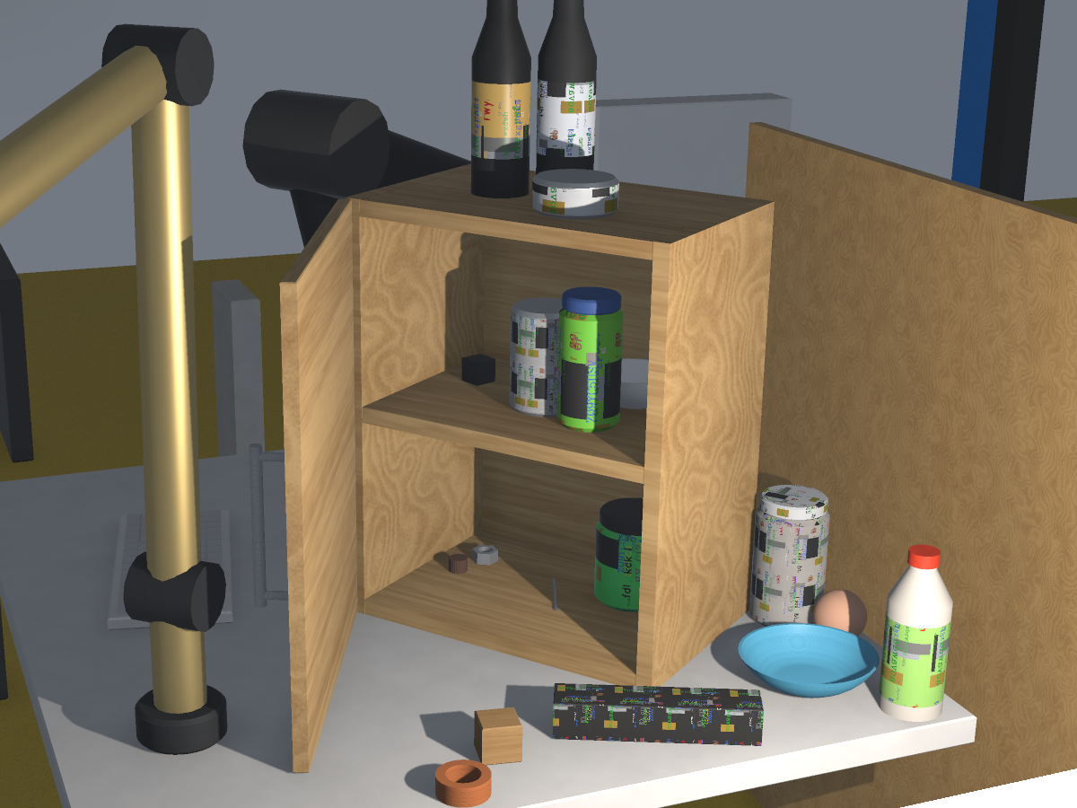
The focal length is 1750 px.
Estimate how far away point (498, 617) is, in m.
1.85
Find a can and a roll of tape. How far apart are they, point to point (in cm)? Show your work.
Can: pixel (575, 194), depth ≈ 167.3 cm
Roll of tape: pixel (463, 783), depth ≈ 152.5 cm
Offset across the image ≈ 54.1 cm
Depth offset = 167.3 − 152.5 = 14.8 cm
Straight-line distance = √(offset across the image² + depth offset²) = √(54.1² + 14.8²) = 56.1 cm
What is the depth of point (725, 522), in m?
1.82
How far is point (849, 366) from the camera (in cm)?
235.6
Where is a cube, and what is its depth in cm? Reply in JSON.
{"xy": [478, 369], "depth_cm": 189.6}
